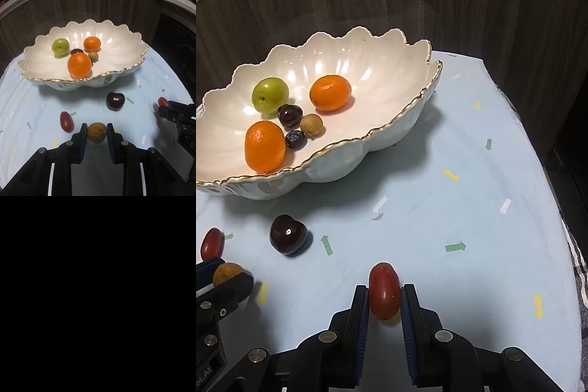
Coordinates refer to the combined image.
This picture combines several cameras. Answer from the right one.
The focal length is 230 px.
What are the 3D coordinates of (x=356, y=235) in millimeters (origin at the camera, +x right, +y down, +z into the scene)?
(-26, 28, 164)

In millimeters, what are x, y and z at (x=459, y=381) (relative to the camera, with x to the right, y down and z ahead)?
(19, 48, 46)

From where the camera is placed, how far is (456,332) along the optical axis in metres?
0.121

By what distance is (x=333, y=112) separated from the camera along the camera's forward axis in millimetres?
246

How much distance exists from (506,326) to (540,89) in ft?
2.181

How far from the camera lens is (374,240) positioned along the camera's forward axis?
16.1 centimetres

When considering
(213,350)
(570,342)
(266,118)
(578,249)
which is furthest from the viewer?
(266,118)

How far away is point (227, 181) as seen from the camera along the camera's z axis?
0.377 feet

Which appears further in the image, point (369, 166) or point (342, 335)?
point (369, 166)

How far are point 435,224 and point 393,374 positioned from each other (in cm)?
10.5

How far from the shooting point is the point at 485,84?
26.7cm

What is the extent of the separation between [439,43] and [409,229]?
0.503 meters

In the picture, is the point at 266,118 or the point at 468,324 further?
the point at 266,118

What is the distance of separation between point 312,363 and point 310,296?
9.4cm

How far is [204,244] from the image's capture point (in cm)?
15.3

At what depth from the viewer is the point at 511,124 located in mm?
219

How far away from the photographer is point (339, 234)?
16.5 centimetres
